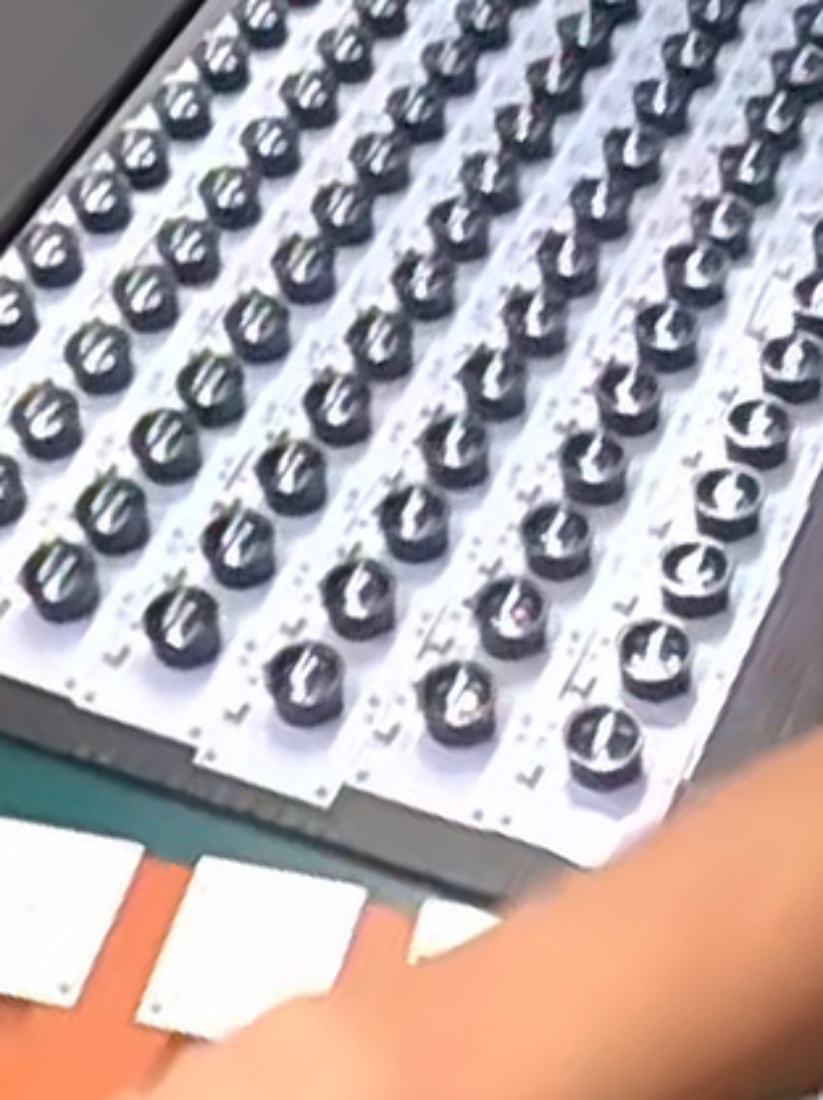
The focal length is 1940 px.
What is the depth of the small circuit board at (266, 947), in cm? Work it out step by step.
Edge pixels: (275, 868), (215, 1038)
True span ≈ 4.4 cm
Apparent span = √((275 − 215)² + (1038 − 868)²) = 180 px
Depth = focal length × true span / apparent span = 1940 × 4.4 / 180 = 47.4 cm
